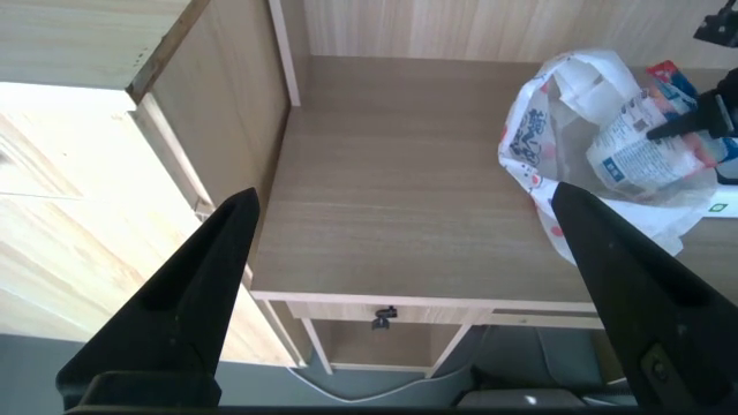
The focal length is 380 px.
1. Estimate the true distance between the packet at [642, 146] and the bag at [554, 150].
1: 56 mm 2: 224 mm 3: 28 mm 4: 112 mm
4
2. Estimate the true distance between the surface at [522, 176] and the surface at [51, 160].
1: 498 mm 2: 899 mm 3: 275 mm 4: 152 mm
1
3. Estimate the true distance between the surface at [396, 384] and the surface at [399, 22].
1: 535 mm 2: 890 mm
2
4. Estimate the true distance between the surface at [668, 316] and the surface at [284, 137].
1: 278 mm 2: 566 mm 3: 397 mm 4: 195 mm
2
